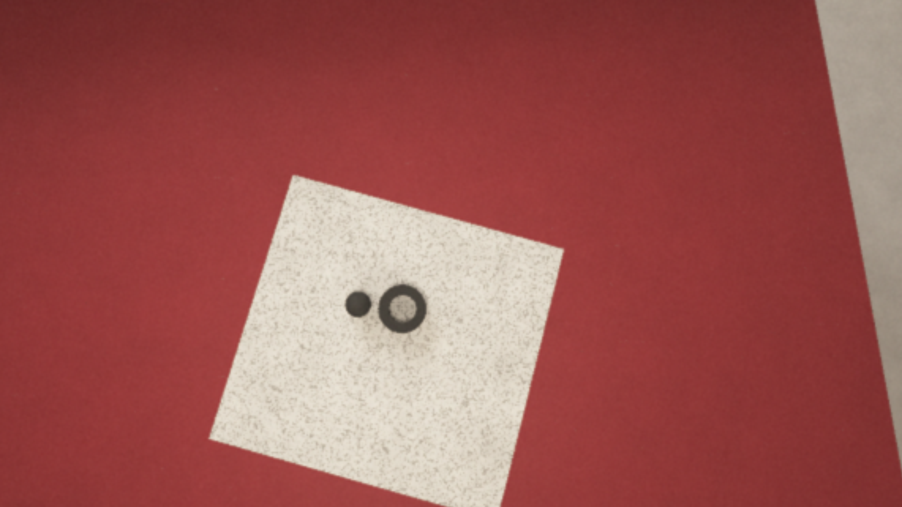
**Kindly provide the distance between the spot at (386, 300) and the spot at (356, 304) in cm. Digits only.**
3.6

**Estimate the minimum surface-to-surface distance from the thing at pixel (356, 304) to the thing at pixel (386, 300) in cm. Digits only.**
0.9

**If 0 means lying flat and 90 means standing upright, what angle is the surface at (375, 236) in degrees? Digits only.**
0

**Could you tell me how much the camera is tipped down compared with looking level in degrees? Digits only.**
84

